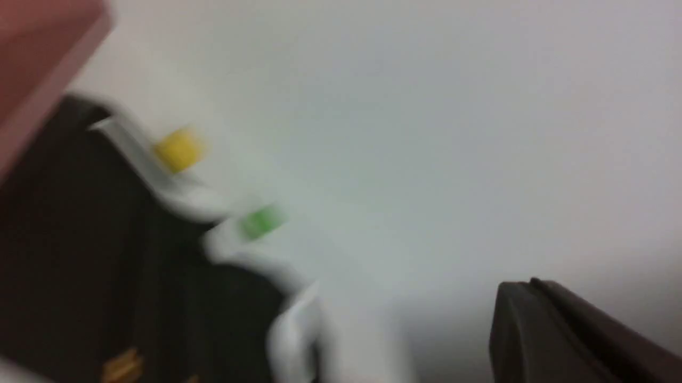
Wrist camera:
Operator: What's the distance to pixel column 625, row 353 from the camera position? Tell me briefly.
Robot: 8.7 centimeters or so.
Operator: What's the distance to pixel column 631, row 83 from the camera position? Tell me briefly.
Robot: 50.4 centimeters or so.
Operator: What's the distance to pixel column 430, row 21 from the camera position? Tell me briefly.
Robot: 45.9 centimeters or so.
